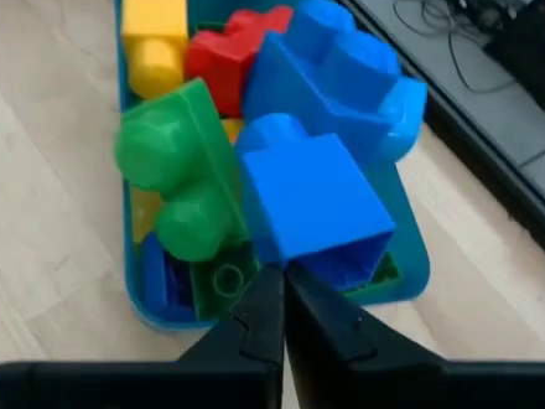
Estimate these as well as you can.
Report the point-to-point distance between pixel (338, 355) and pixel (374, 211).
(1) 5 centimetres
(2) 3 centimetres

(1)

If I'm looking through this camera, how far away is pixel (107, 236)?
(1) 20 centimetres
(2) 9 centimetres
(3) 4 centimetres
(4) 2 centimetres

(1)

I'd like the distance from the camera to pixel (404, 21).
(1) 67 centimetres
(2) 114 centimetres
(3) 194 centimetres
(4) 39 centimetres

(3)

